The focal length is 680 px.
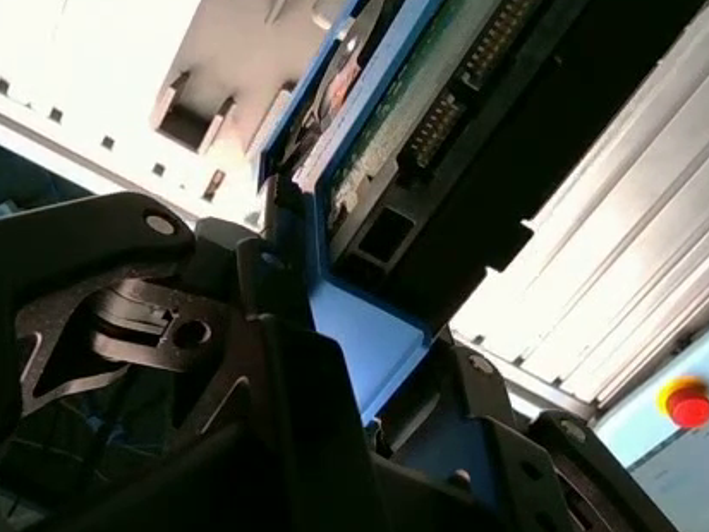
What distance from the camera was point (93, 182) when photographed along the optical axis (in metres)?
0.48

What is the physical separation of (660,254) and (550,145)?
45.0 centimetres

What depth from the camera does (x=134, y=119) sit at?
46.4 cm

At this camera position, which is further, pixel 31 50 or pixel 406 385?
pixel 31 50

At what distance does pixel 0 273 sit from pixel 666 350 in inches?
21.99

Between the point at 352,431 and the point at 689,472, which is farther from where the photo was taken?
the point at 689,472

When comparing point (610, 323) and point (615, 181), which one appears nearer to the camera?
point (615, 181)

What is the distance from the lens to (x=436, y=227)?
4.76 inches

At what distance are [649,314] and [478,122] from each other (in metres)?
0.48

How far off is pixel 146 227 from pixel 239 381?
0.100 feet

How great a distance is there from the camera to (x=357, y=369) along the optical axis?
13.2cm

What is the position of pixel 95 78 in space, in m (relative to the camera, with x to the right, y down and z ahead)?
(-0.175, -0.127, 0.450)

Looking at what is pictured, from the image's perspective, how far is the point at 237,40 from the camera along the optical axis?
43.5cm

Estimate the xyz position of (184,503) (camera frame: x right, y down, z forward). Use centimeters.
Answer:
(-1.8, 2.5, 7.0)

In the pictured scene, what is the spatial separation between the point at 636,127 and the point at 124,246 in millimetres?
447

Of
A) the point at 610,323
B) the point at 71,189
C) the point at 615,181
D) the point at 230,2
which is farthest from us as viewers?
the point at 71,189

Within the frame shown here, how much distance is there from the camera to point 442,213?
120mm

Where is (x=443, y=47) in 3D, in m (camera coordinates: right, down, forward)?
(0.016, -0.040, 0.128)

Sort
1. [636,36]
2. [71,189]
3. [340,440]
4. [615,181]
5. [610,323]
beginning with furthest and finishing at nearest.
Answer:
1. [71,189]
2. [610,323]
3. [615,181]
4. [636,36]
5. [340,440]

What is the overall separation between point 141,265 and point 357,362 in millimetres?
49

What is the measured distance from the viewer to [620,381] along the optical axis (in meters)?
0.57

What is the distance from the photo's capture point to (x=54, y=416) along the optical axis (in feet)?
5.12

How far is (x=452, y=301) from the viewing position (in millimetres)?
128
